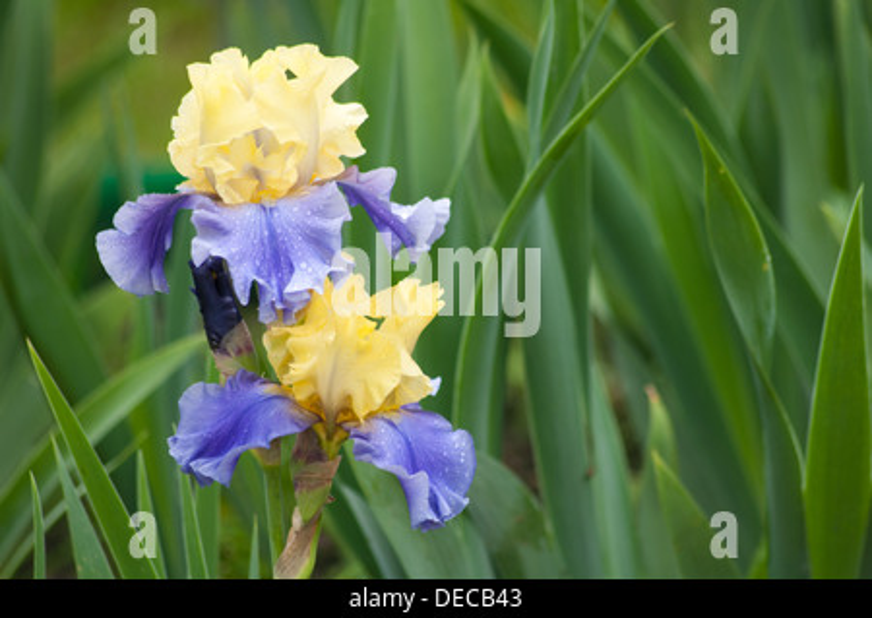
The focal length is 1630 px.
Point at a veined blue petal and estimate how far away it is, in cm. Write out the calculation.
Pixel: (276, 247)
Opposite edges: (192, 254), (342, 239)
Apparent size = √((342 - 192)² + (254 - 239)²) = 151 px
Physical size ≈ 5.8 cm
Distance from the camera = focal length × physical size / apparent size = 1630 × 5.8 / 151 = 62.6 cm
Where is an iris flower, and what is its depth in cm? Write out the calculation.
Pixel: (264, 185)
Opposite edges: (97, 247), (361, 146)
Apparent size = √((361 - 97)² + (247 - 146)²) = 283 px
Physical size ≈ 11.2 cm
Distance from the camera = focal length × physical size / apparent size = 1630 × 11.2 / 283 = 64.5 cm
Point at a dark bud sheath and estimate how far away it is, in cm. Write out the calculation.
Pixel: (221, 316)
Opposite edges: (206, 260), (237, 369)
Apparent size = √((237 - 206)² + (369 - 260)²) = 113 px
Physical size ≈ 4.6 cm
Distance from the camera = focal length × physical size / apparent size = 1630 × 4.6 / 113 = 66.4 cm
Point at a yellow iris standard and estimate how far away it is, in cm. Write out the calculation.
Pixel: (264, 124)
Opposite edges: (169, 154), (361, 105)
Apparent size = √((361 - 169)² + (154 - 105)²) = 198 px
Physical size ≈ 7.8 cm
Distance from the camera = focal length × physical size / apparent size = 1630 × 7.8 / 198 = 64.2 cm
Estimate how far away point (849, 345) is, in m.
0.888
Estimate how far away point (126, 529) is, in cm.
85.2
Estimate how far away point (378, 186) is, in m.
0.666
